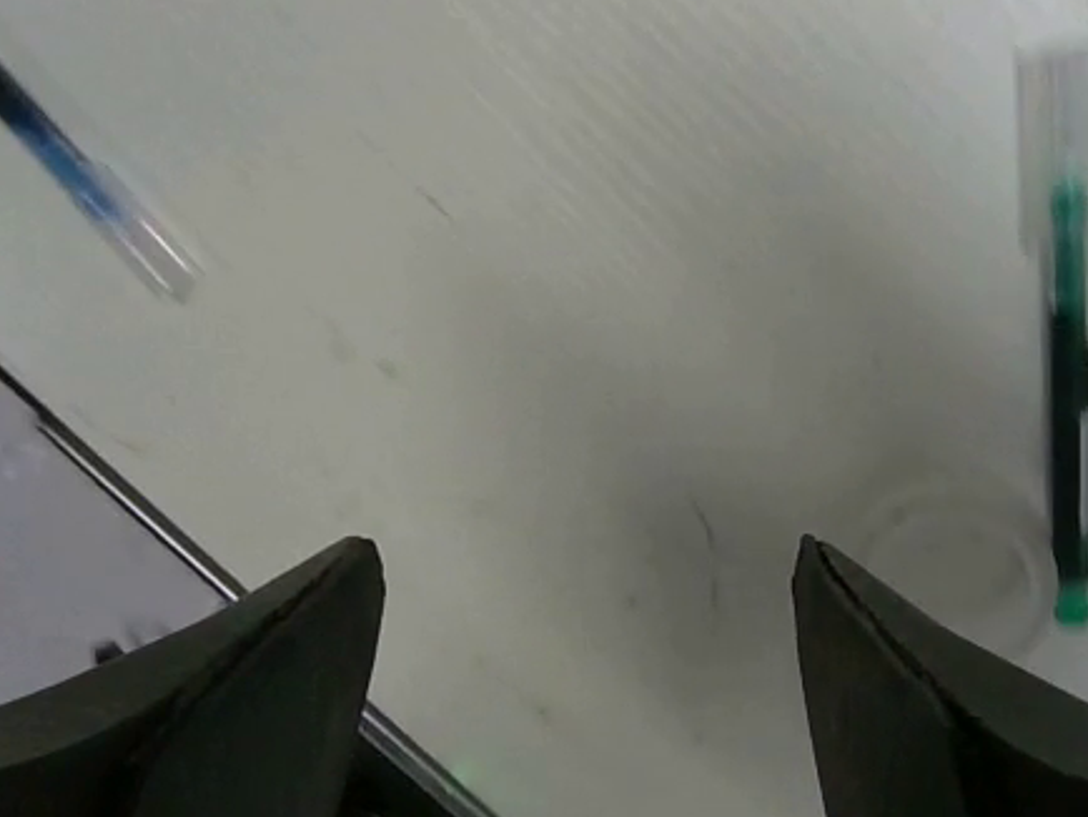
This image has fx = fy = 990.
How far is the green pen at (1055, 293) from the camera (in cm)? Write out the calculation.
Actual size: about 12.5 cm
Edge pixels: (1055, 48), (1055, 565)
Size in pixels = 565 - 48 = 517 px
Distance from the camera = focal length * actual size / size in pixels = 990 * 12.5 / 517 = 23.9 cm
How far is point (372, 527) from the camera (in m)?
0.314
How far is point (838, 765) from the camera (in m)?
0.118
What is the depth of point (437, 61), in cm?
24.9
